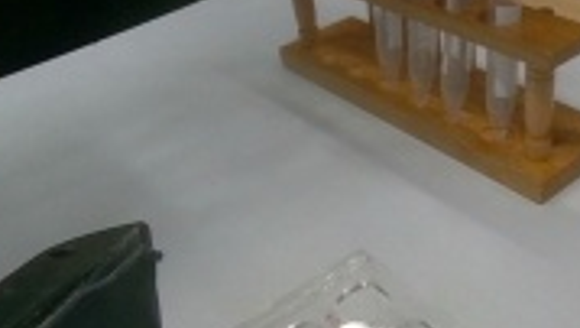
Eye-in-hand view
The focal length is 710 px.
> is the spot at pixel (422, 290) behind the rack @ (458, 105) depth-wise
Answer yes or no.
no
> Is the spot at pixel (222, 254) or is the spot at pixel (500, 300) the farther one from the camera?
spot at pixel (222, 254)
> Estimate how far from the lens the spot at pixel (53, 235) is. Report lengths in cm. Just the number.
40.7
